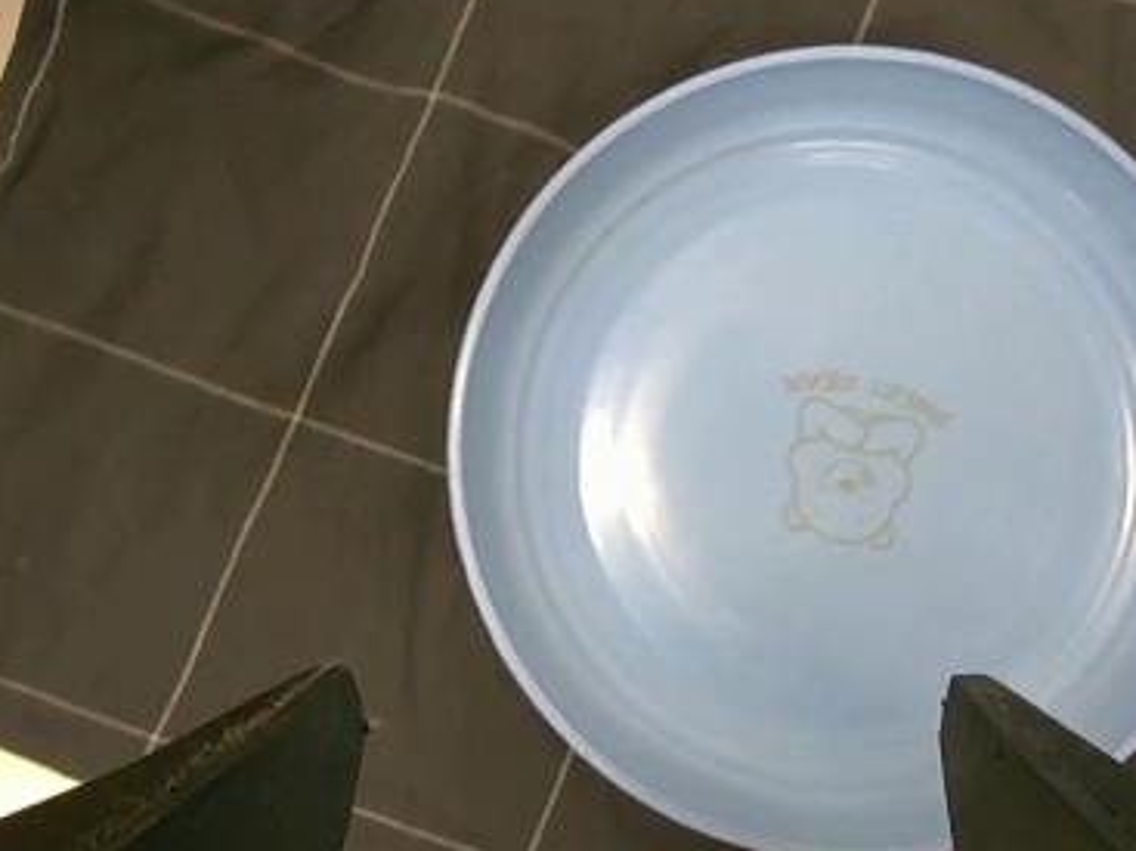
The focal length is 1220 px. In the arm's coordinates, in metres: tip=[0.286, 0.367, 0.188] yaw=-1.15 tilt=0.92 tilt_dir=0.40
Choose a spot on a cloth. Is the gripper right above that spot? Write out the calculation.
Cloth: at (143, 221)
Where the gripper would land: (656, 656)
Offset right in the picture ≈ -0.130 m
Offset up in the picture ≈ 0.110 m
Picture right, in the arm's axes = (cos(yaw), sin(yaw)) = (cos(-1.15), sin(-1.15)) = (0.408, -0.913)
Picture up, in the arm's axes = (-sin(yaw), cos(yaw)) = (0.913, 0.408)
Move = offset right × picture right + offset up × picture up = -0.130 × (0.408, -0.913) + 0.110 × (0.913, 0.408) = (0.047, 0.164) m
New position = tip + move = (0.286, 0.367) + (0.047, 0.164) = (0.333, 0.531) m
Distance to move = √(0.047² + 0.164²) = 0.171 m
Lined up (within 0.02 m)? 0.171 ≥ 0.02, so no
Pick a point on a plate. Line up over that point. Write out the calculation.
Plate: at (852, 450)
Where the gripper would land: (656, 656)
Offset right in the picture ≈ 0.051 m
Offset up in the picture ≈ 0.054 m
Picture right, in the arm's axes = (cos(yaw), sin(yaw)) = (cos(-1.15), sin(-1.15)) = (0.408, -0.913)
Picture up, in the arm's axes = (-sin(yaw), cos(yaw)) = (0.913, 0.408)
Move = offset right × picture right + offset up × picture up = 0.051 × (0.408, -0.913) + 0.054 × (0.913, 0.408) = (0.070, -0.025) m
New position = tip + move = (0.286, 0.367) + (0.070, -0.025) = (0.356, 0.342) m
Distance to move = √(0.070² + (-0.025)²) = 0.074 m
Lined up already (within 0.02 m)? 0.074 ≥ 0.02, so no
